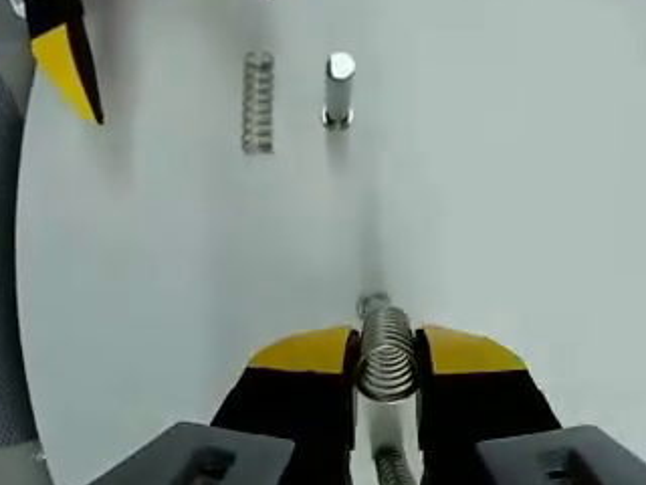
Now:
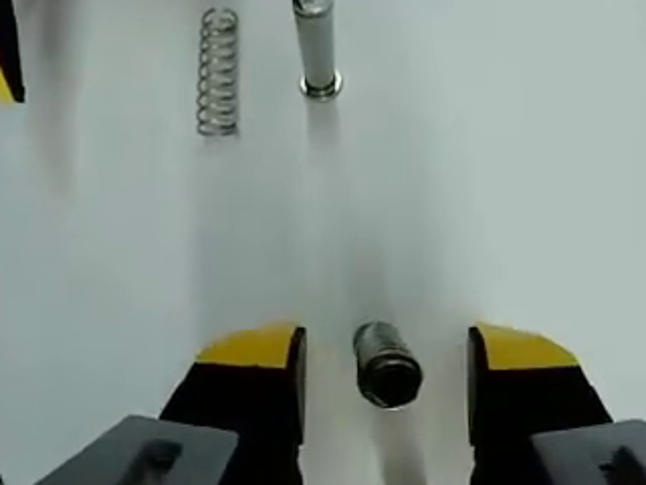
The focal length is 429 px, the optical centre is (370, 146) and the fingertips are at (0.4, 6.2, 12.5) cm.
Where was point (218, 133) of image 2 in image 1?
[256, 151]
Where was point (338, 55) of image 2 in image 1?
[352, 98]
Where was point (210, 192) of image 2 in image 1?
[249, 199]
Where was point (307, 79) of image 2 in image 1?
[328, 113]
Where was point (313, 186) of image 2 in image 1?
[330, 198]
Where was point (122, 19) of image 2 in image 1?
[174, 49]
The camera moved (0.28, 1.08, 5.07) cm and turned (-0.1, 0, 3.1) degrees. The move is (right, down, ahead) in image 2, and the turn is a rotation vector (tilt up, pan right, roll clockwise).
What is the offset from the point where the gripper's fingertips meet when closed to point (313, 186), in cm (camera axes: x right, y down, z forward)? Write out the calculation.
Same point in image 1: (330, 198)
Lens distortion: small
Without the rotation = (330, 198) rotated by (0.1, 0, -3.1) degrees = (333, 199)
Shift in x = 333 - 313 = 20 px
Pixels from centre = 333 - 370 = -37 px
Depth = (focal length * move right - pixels from centre * move ahead) / shift = (429 * 0.28 - (-37) * 5.07) / 20 = (120.12 - (-187.59)) / 20 = 307.71 / 20 = 15.4 cm
Right of the camera = (x - centre x) * depth / focal length = (313 - 370) * 15.4 / 429 = -2.0 cm
Down from the camera = (y - centre y) * depth / focal length = (186 - 146) * 15.4 / 429 = 1.4 cm
From the fingertips = (right, down, depth) - fingertips = (-2.0, 1.4, 15.4) - (0.4, 6.2, 12.5) = (-2.4, -4.8, 2.9) cm
Between the fingers? no
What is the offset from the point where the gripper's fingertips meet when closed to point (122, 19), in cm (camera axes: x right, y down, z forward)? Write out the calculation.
Same point in image 1: (174, 49)
Lens distortion: too large to triangulate
Depth by eye: about 17.6 cm
Right of the camera: about -12.0 cm
Down from the camera: about -6.2 cm
From the fingertips = (right, down, depth) - fingertips = (-12.0, -6.2, 17.6) - (0.4, 6.2, 12.5) = (-12.4, -12.4, 5.1) cm
Between the fingers? no
